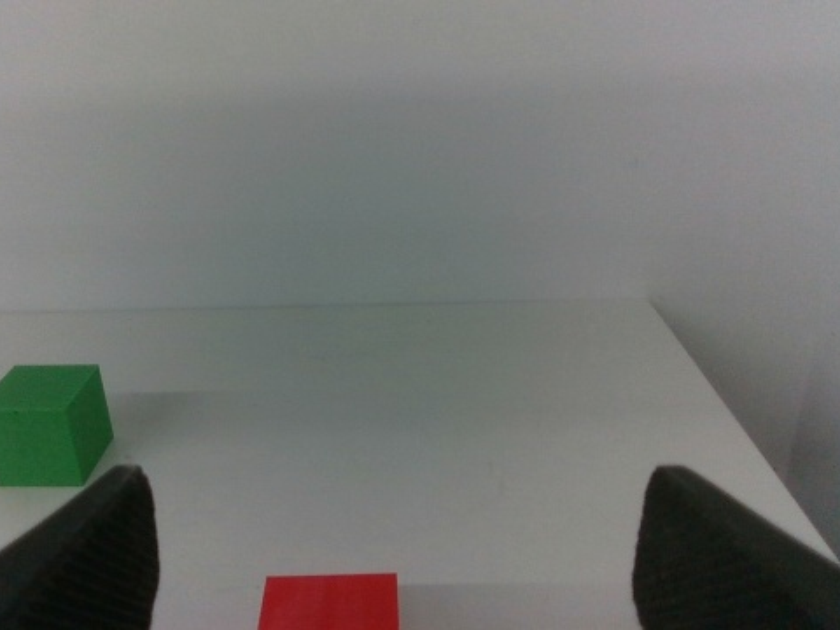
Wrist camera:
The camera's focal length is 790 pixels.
Query: Give the two-axis move, ignoring depth, that centers the gripper on the red cube seen at column 328, row 601.
(A) left by 0.017 metres, up by 0.129 metres
(B) left by 0.017 metres, down by 0.129 metres
Result: B
Query: How far is it from the fingertips to the green cube seen at column 44, row 422?
(A) 0.359 metres
(B) 1.649 metres
(C) 0.770 metres
Result: A
Query: Please tell me the depth of the red cube seen at column 328, row 601 as seen from the camera.
(A) 0.291 metres
(B) 0.498 metres
Result: A
